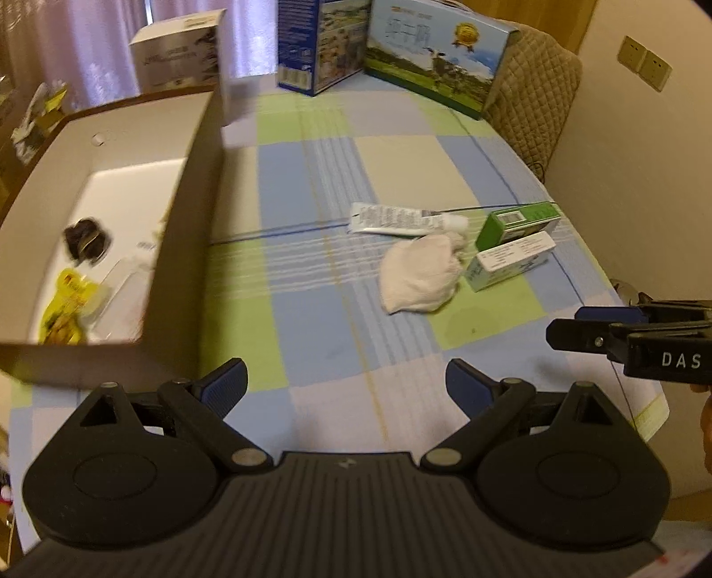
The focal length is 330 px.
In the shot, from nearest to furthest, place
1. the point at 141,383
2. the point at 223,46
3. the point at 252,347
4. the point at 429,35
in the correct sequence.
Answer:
the point at 141,383 < the point at 252,347 < the point at 223,46 < the point at 429,35

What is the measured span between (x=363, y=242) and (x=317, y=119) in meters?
0.27

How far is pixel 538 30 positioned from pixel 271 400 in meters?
0.99

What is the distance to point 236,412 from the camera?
0.25 meters

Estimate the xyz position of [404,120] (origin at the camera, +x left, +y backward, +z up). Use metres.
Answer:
(-0.099, -0.526, 0.283)

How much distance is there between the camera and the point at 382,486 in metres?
0.05

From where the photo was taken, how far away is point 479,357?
0.30m

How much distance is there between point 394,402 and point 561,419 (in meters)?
0.22

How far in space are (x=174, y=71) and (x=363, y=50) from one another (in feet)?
1.33

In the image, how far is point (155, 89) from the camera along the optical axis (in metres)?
0.37

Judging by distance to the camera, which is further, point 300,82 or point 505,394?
point 300,82

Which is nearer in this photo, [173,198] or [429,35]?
[173,198]

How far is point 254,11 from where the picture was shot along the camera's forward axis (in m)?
1.02

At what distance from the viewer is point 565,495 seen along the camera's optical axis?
41 mm

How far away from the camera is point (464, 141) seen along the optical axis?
1.682 feet

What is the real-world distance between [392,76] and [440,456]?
28.05 inches

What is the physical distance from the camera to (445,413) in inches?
10.56

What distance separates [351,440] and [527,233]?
0.30m

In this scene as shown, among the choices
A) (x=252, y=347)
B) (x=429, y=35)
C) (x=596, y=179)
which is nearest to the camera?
(x=252, y=347)

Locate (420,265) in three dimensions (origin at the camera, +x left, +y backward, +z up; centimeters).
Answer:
(-6.8, -30.9, 1.6)

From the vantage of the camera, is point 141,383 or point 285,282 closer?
point 141,383

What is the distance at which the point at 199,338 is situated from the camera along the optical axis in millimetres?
280

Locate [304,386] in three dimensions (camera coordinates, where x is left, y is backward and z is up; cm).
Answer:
(3.7, -27.3, -8.9)
